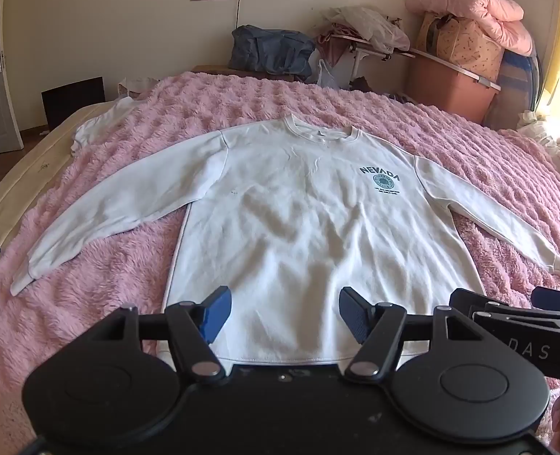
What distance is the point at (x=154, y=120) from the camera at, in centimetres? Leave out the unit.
61.2
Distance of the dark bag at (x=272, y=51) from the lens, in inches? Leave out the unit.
55.5
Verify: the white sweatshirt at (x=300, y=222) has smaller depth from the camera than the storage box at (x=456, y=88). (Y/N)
Y
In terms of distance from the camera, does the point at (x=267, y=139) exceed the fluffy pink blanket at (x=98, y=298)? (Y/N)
Y
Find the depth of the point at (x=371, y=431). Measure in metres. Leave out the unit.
0.040
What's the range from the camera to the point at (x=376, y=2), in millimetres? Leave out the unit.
1276
